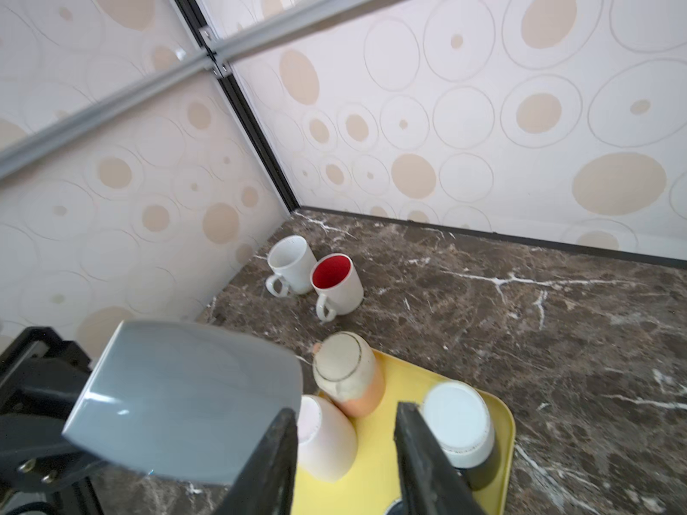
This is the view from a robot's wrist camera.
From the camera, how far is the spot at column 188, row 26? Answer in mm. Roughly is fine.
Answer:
641
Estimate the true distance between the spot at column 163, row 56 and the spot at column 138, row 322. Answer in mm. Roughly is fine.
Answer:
692
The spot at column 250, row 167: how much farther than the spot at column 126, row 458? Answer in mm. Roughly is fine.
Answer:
694
